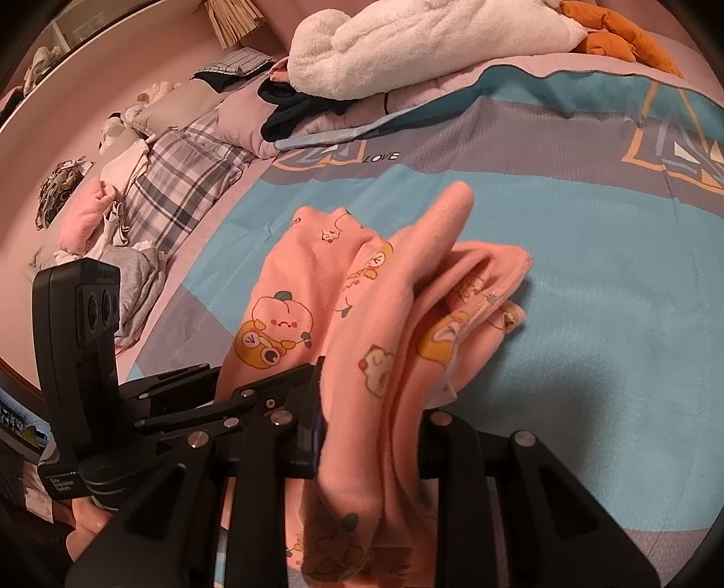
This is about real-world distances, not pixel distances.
- Pixel (253,306) to pixel (312,242), how far? Answer in a sentence.
- My estimate is 5.8 cm.
- Tell me: pixel (165,142) or pixel (312,242), which is nearer the camera? Answer in a sentence.
- That would be pixel (312,242).
- please estimate depth for pixel (525,411)
Answer in a sentence.
- Its depth is about 11.5 cm.
- what is distance of pixel (284,238) to the camera
Tell me briefly.
- Depth: 18.5 cm.
- Find the real distance, not the image one, between pixel (592,342) and pixel (165,142). Tell me briefly.
- Roughly 101.6 cm.
- Q: distance between pixel (525,411) and pixel (188,346)? Answer in a sentence.
- I'd say 34.9 cm.
- Of pixel (253,306) and pixel (188,346), which lies nearer to the camera? Tell me briefly.
- Pixel (253,306), it seems.
